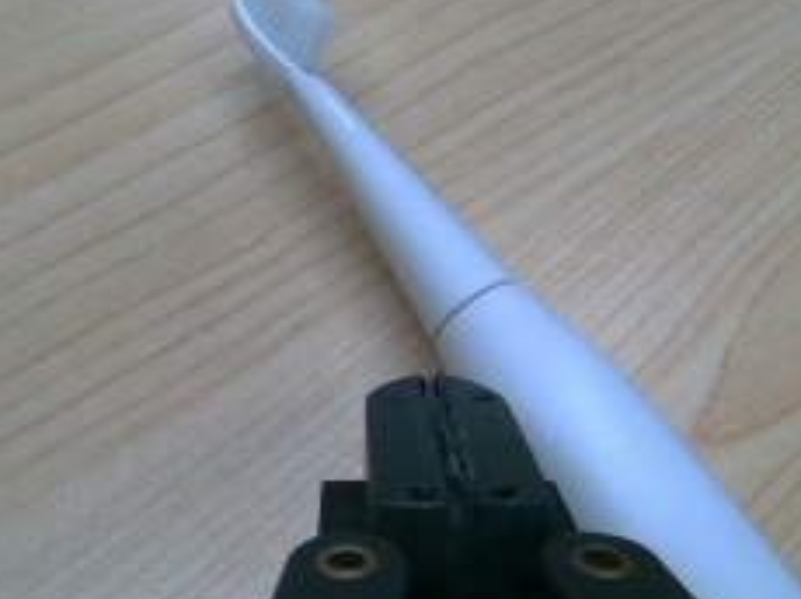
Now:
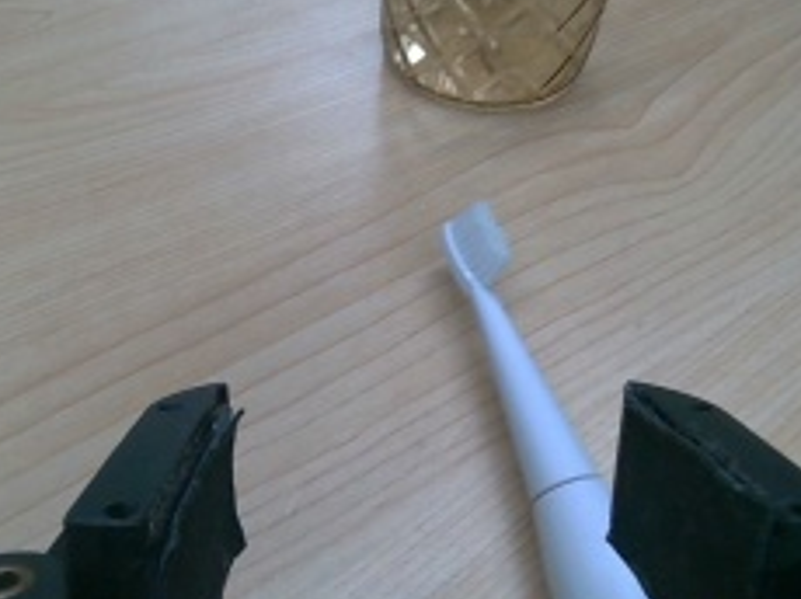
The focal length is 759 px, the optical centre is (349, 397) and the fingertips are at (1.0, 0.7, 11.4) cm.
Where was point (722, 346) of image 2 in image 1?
[733, 112]
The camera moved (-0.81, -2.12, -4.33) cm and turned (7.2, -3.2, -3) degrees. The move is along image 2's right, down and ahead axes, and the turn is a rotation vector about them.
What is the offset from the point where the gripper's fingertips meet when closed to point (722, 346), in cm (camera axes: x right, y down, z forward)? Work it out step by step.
Match in image 1: (733, 112)
Lens distortion: small
Without the rotation = (733, 112) rotated by (-7.2, 3.2, 3) degrees = (784, 231)
Disparity in y = 231 − 346 = -115 px
Pixels from centre = 231 − 397 = -166 px
Depth = (focal length × move down − pixels from centre × move ahead) ÷ disparity = (759 × (-2.12) − (-166) × (-4.33)) ÷ (-115) = (-1609.08 − 718.78) ÷ (-115) = -2327.86 ÷ (-115) = 20.2 cm
Right of the camera = (x − centre x) × depth ÷ focal length = (722 − 349) × 20.2 ÷ 759 = 9.9 cm
Down from the camera = (y − centre y) × depth ÷ focal length = (346 − 397) × 20.2 ÷ 759 = -1.4 cm
Offset = (right, down, depth) − fingertips = (9.9, -1.4, 20.2) − (1.0, 0.7, 11.4) = (8.9, -2.1, 8.8) cm
Would closing now pinch that exact spot? no
